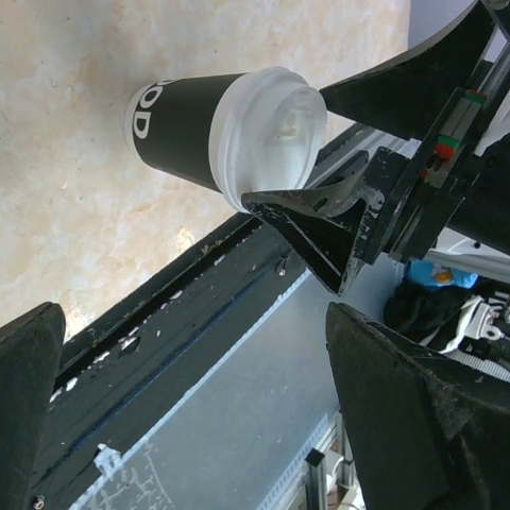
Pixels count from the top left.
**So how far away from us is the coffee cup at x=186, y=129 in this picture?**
11.2 in

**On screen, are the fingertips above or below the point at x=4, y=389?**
above

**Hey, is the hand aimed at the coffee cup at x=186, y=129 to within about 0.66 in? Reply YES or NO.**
NO

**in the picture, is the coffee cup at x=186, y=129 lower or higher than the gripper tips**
higher

